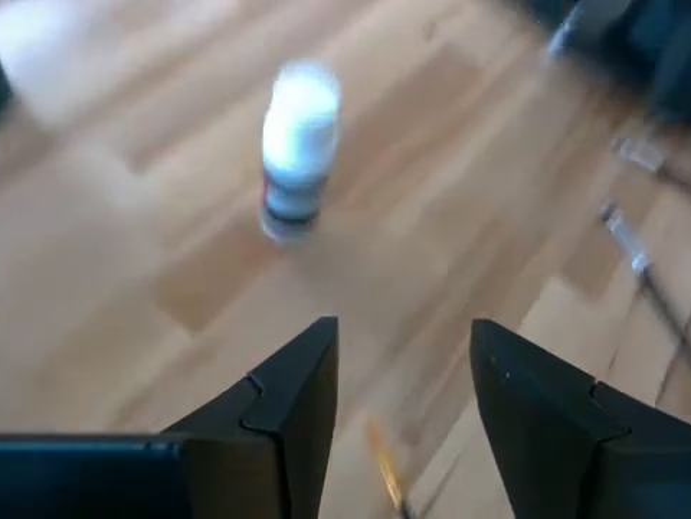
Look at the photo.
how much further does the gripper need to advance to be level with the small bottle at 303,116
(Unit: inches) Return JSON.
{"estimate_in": 3.7}

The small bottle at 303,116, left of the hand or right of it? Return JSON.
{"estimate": "left"}

